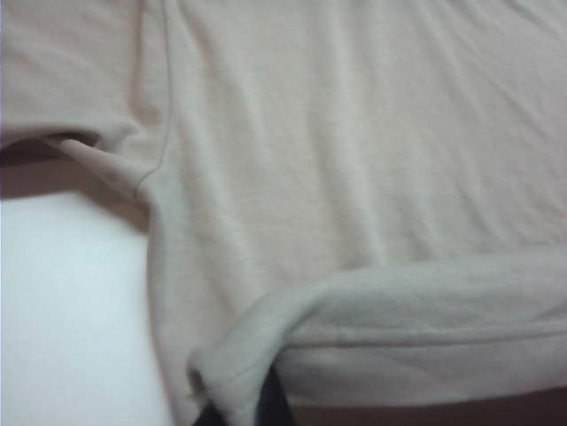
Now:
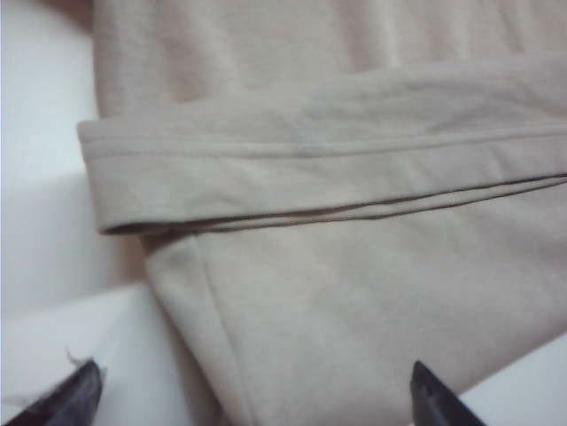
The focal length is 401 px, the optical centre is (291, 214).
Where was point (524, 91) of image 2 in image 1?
[484, 251]
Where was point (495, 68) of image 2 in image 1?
[456, 234]
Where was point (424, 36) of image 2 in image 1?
[396, 212]
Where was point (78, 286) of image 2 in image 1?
out of view
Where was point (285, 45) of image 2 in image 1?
[287, 229]
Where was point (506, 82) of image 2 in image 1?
[466, 244]
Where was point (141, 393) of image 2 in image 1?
out of view
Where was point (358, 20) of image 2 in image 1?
[342, 205]
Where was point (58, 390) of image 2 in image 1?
on the gripper
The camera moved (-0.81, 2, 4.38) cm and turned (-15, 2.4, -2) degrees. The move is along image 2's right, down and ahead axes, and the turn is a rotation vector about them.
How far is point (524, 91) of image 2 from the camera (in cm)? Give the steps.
Match in image 1: (484, 251)
Lens distortion: small
Corrected for the turn = (484, 251) rotated by (15, -2.4, 2) degrees = (466, 152)
Shift in y = 152 − 91 = 61 px
Pixels from centre = 152 − 214 = -62 px
Depth = (focal length × move down − pixels from centre × move ahead) ÷ shift = (401 × 2 − (-62) × 4.38) ÷ 61 = (802 − (-271.56)) ÷ 61 = 1073.56 ÷ 61 = 17.6 cm
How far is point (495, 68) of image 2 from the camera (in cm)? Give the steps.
Match in image 1: (456, 234)
Lens distortion: small
Corrected for the turn = (456, 234) rotated by (15, -2.4, 2) degrees = (441, 134)
Shift in y = 134 − 68 = 66 px
Pixels from centre = 134 − 214 = -80 px
Depth = (focal length × move down − pixels from centre × move ahead) ÷ shift = (401 × 2 − (-80) × 4.38) ÷ 66 = (802 − (-350.4)) ÷ 66 = 1152.4 ÷ 66 = 17.5 cm
